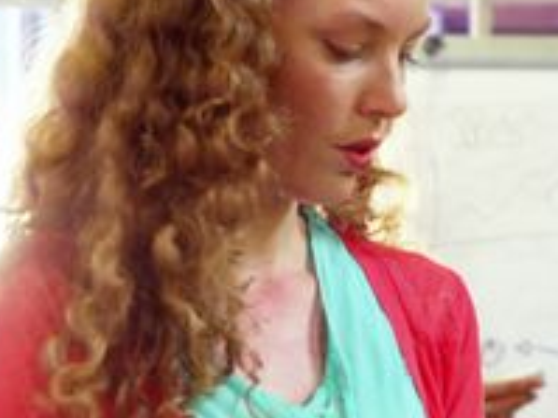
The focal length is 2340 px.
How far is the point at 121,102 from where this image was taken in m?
1.60

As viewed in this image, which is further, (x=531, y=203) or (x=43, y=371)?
(x=531, y=203)

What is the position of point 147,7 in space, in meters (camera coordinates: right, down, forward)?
(-0.09, -0.14, 1.61)

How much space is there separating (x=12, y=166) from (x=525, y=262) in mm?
1383

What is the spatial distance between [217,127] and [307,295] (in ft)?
0.58

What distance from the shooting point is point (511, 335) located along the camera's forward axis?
9.53 ft

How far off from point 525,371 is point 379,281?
1.21m

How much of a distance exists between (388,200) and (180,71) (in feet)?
0.99

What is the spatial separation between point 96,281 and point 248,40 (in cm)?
19

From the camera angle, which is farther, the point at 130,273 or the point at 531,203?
the point at 531,203

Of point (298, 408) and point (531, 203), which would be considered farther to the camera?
point (531, 203)

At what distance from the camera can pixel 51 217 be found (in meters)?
1.59

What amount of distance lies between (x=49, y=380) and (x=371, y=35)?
32 centimetres

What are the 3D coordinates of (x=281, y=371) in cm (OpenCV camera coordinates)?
(0, 11, 164)

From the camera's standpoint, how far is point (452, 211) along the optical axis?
2.96 m

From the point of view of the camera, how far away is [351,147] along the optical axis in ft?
5.32

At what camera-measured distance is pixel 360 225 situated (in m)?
1.77

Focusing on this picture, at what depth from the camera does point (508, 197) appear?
9.69 ft

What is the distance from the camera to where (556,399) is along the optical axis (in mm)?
2883

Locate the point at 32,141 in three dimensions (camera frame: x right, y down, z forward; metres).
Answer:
(-0.17, -0.05, 1.62)

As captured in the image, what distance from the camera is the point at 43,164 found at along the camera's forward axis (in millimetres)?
1597
